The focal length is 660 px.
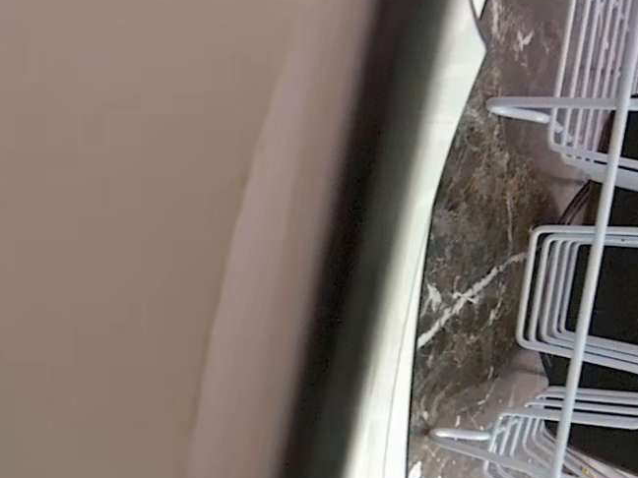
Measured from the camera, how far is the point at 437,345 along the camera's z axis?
1.069ft

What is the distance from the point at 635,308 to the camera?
407 millimetres

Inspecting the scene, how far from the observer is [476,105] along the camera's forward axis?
0.326 metres

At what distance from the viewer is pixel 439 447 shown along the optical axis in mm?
352

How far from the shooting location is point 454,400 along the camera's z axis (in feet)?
1.182

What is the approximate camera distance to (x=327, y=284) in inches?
2.83

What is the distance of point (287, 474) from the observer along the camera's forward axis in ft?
0.229

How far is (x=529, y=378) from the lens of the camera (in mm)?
500
